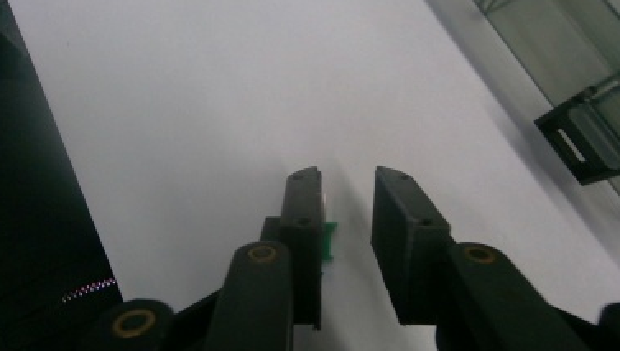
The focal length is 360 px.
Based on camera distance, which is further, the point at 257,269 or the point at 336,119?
the point at 336,119

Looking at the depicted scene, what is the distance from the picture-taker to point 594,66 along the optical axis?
98 mm

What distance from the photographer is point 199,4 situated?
0.147 m

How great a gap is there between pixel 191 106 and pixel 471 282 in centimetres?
11.6

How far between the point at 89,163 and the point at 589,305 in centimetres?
18.4

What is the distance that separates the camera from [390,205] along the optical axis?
8.5 cm

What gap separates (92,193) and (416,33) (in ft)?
0.451

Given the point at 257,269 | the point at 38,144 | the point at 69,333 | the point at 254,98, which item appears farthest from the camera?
the point at 38,144

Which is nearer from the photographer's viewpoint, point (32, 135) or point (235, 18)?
point (235, 18)

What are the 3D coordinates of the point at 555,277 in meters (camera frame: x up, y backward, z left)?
(-0.034, -0.117, -0.082)

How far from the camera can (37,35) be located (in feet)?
0.491

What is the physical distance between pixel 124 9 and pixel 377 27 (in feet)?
0.342

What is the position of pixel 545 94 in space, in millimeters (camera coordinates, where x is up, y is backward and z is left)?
(29, -127, -85)

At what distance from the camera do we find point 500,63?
5.23 inches

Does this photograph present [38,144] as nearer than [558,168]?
No

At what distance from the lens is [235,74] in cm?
14.0

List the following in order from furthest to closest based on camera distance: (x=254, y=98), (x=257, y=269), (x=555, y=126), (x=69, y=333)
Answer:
(x=69, y=333) > (x=254, y=98) > (x=555, y=126) > (x=257, y=269)

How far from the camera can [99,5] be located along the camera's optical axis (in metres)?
0.150

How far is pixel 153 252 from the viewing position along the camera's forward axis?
12.9 cm

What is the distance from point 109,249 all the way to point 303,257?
92 millimetres

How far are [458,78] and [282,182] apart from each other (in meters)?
0.076

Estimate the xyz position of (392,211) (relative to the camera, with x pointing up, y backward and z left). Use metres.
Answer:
(-0.009, -0.084, -0.020)

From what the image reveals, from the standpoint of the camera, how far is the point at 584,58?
0.100 metres
